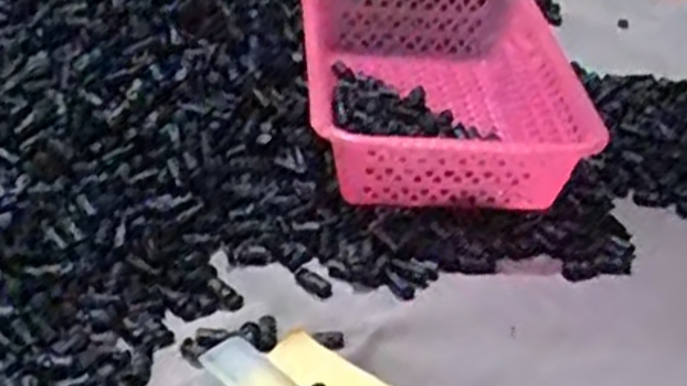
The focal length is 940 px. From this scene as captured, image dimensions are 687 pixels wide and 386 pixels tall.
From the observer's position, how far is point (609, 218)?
741 mm

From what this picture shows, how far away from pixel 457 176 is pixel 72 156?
0.282 m

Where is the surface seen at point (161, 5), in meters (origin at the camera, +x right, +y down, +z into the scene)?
(-0.149, -0.154, 0.777)

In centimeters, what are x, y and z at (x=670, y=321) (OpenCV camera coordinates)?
(26.5, 10.4, 75.2)

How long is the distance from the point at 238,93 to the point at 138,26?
0.316ft

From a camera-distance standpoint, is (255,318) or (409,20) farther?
(409,20)

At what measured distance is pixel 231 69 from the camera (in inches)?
30.37

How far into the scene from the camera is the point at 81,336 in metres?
0.585

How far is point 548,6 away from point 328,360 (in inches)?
26.62

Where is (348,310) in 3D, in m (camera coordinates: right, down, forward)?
(0.004, 0.078, 0.622)

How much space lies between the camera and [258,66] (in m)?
0.795

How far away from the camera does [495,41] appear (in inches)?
34.38

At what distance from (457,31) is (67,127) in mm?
381

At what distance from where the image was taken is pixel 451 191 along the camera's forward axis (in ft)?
2.305

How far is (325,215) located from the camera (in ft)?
2.240

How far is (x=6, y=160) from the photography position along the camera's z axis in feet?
2.255

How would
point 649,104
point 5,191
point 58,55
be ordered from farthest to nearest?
1. point 649,104
2. point 58,55
3. point 5,191

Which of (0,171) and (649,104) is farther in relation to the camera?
(649,104)

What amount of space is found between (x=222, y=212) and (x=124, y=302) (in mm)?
96

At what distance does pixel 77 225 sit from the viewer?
25.63 inches

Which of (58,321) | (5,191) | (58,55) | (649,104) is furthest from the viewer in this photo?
(649,104)

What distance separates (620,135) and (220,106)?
1.131 feet

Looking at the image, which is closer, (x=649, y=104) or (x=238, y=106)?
(x=238, y=106)
